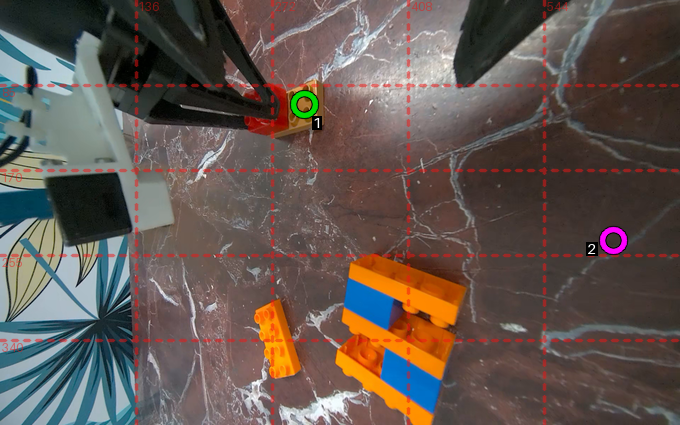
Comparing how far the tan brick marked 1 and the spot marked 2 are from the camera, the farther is the tan brick marked 1.
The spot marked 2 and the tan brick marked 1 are 20.3 cm apart.
